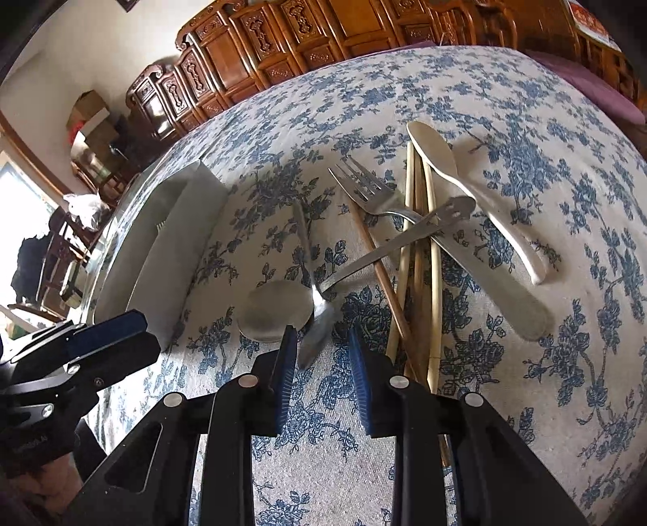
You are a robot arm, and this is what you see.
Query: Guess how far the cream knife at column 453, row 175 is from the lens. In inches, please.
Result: I'd estimate 5.9 inches.
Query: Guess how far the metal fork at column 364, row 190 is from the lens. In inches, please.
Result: I'd estimate 7.2 inches.
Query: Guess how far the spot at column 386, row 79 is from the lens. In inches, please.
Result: I'd estimate 11.4 inches.
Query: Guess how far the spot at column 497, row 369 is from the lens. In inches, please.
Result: I'd estimate 3.6 inches.
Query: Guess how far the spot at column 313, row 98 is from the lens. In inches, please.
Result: I'd estimate 13.4 inches.
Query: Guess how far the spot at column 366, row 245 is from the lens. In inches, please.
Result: I'd estimate 6.2 inches.
